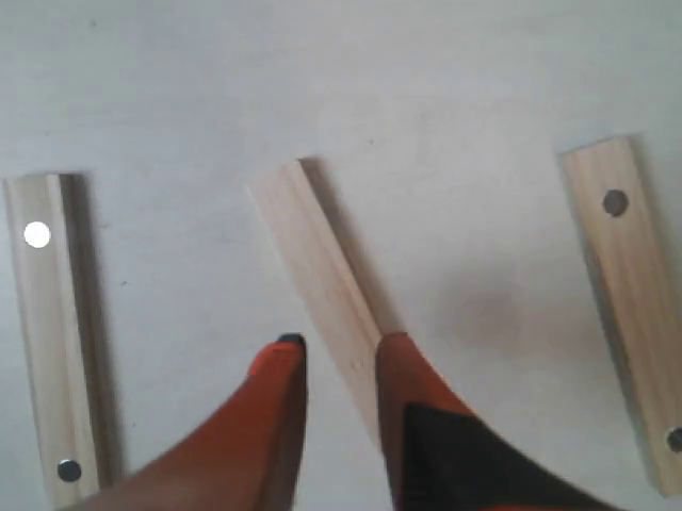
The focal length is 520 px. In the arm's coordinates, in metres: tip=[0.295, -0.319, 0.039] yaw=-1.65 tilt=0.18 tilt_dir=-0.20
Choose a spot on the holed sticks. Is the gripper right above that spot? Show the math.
Holed sticks: pixel (51, 336)
Going straight down, the gripper lands at: (341, 314)
Error right in the image ≈ -0.085 m
Error up in the image ≈ -0.006 m
Image right, in the arm's axes = (cos(yaw), sin(yaw)) = (cos(-1.65), sin(-1.65)) = (-0.079, -0.997)
Image up, in the arm's axes = (-sin(yaw), cos(yaw)) = (0.997, -0.079)
Move = error right × image right + error up × image up = -0.085 × (-0.079, -0.997) + (-0.006) × (0.997, -0.079) = (0.001, 0.085) m
Goal = tip + move = (0.295, -0.319) + (0.001, 0.085) = (0.296, -0.234) m
Distance to move = √(0.001² + 0.085²) = 0.085 m
Lined up (within 0.02 m)? 0.085 ≥ 0.02, so no
